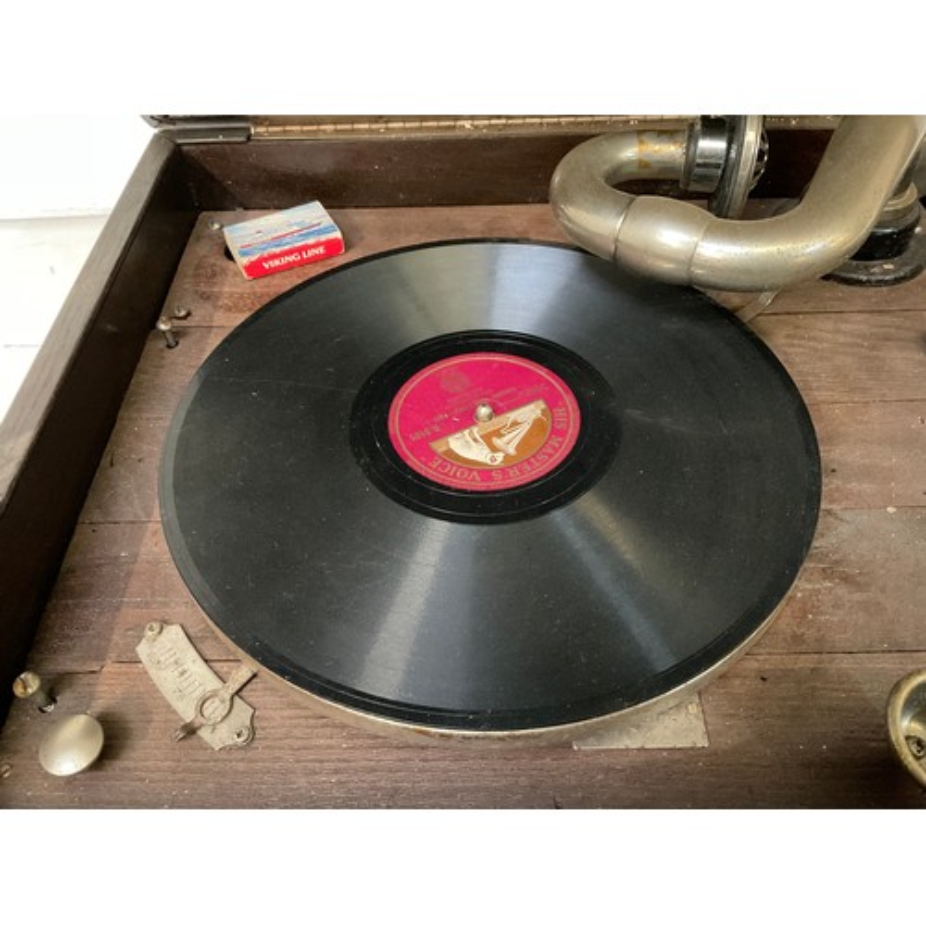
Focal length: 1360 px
Question: The red record label @ (484,421) or the brass knob @ (71,745): which one is nearer the camera?
Answer: The brass knob.

Question: what depth is the record turntable platter @ (489,486) at
No need to be exact.
Answer: 52 centimeters.

Question: whats closer to the camera the surface at (319,415) or the metal hinge plate @ (202,128)
Answer: The surface at (319,415).

Question: what is the distance from camera to the surface at (549,447) minus the distance to the surface at (219,780)
No need to be exact.
Answer: 7 centimeters.

Question: Work out how far the surface at (123,495) is from the camera's viewpoint. No need to be exact.
Answer: 54 centimeters.

Question: Roughly how far is the metal hinge plate @ (202,128) from the record turntable platter @ (489,486) in the actual scene? No need to be exact.
Answer: 25 centimeters.

Question: I'm wondering how far the red record label @ (484,421) is from the brass knob @ (71,745). No need to be exact.
Answer: 20 centimeters.

